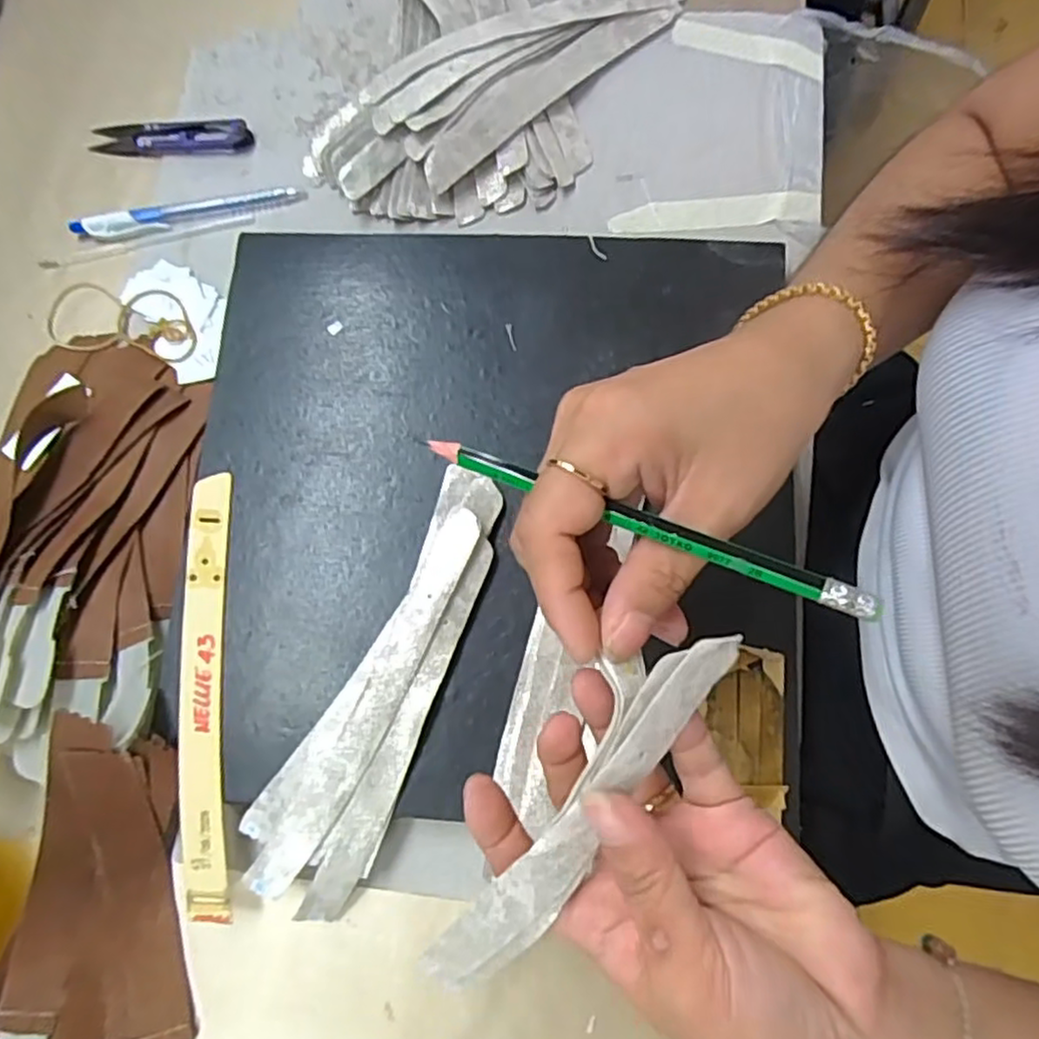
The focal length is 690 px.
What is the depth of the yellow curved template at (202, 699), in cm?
33.0
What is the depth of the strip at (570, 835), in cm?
22.5
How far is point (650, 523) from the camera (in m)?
0.205
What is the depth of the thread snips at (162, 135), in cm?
42.5
